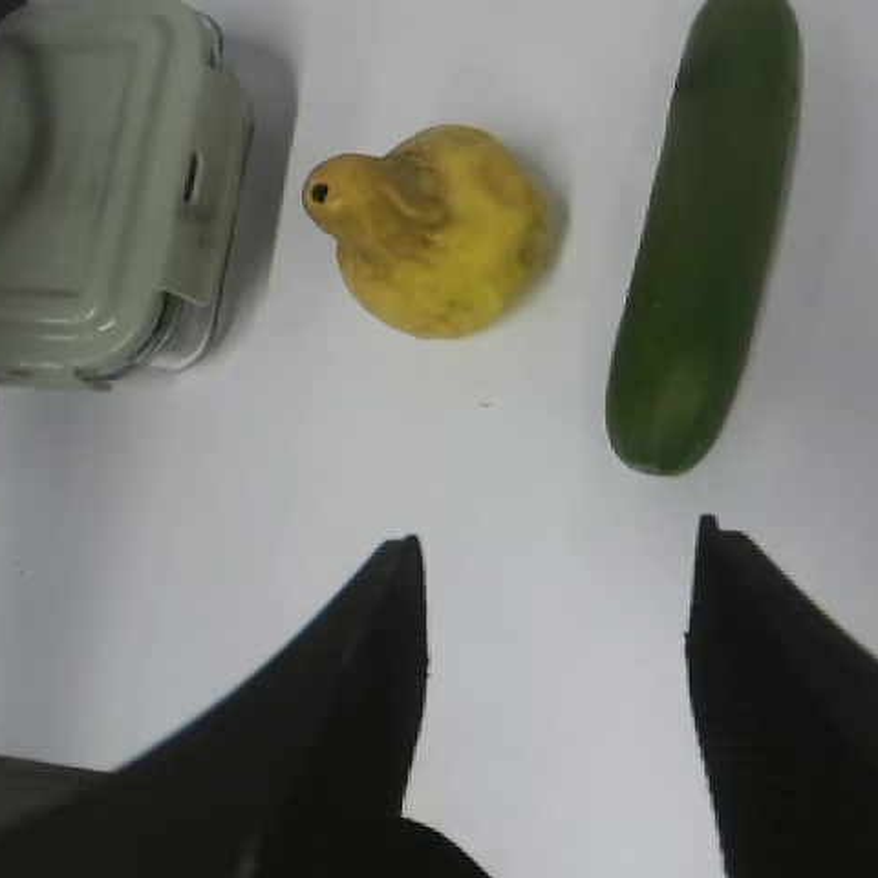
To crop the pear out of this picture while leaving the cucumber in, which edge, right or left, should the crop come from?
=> Left.
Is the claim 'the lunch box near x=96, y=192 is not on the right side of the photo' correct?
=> Yes.
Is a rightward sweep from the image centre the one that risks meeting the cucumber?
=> Yes.
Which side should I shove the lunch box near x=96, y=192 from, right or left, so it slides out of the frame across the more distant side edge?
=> Left.
